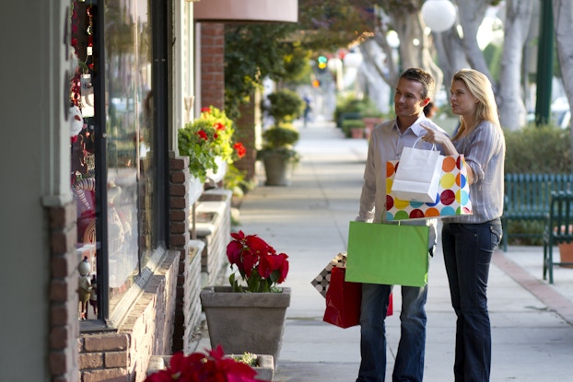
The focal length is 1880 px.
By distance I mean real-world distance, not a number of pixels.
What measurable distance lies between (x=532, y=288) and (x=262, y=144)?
26.9 meters

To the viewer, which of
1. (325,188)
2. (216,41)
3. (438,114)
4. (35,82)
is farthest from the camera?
(438,114)

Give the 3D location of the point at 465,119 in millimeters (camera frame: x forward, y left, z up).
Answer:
(9993, -954, 382)

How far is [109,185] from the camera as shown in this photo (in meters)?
8.42

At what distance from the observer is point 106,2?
27.5 feet

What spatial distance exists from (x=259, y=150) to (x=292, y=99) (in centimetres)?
291

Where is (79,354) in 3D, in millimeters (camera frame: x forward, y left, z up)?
(7692, 847, -672)

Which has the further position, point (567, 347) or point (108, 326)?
point (567, 347)

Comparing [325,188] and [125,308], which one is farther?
[325,188]

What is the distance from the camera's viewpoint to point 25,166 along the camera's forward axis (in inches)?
241

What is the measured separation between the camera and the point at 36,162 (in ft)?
20.1

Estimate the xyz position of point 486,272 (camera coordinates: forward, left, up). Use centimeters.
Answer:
(978, -104, -42)

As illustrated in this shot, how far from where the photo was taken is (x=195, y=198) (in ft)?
46.6

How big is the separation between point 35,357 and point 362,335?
4.06 meters

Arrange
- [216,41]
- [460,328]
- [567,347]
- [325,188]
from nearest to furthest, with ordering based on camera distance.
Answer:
[460,328]
[567,347]
[216,41]
[325,188]

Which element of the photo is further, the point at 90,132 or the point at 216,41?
the point at 216,41

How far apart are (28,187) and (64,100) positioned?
32 centimetres

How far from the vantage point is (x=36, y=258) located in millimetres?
6150

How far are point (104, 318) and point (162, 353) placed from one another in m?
2.44

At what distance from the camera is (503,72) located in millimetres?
29104

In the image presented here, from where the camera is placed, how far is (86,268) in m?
7.96

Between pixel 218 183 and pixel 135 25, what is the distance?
13.0 meters

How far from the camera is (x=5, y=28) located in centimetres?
608
